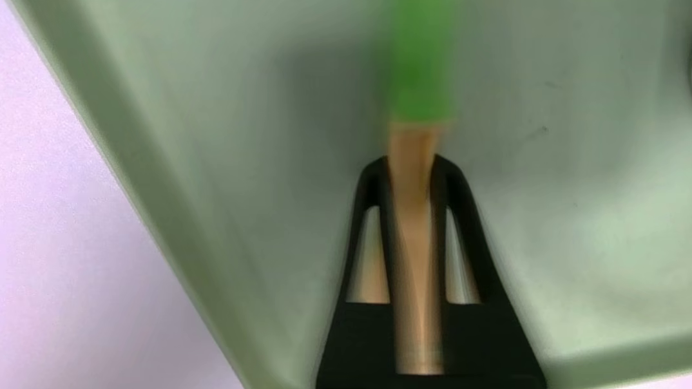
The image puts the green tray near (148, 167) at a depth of 11.8 cm.
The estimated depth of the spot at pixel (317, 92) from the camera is 10.8 cm.
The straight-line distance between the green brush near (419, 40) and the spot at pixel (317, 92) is 2.8 cm.
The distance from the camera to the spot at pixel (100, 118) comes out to 11.1 cm.
